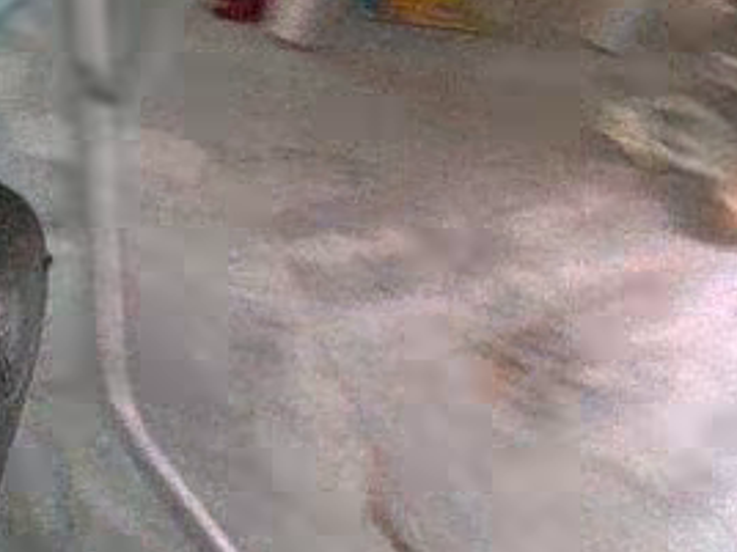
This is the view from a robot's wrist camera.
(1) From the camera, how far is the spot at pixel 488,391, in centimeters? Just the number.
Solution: 118.6
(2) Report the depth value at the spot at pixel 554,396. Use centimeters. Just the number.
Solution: 120.7
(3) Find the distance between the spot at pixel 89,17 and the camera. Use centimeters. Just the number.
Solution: 80.6
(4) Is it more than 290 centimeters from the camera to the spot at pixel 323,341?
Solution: nope
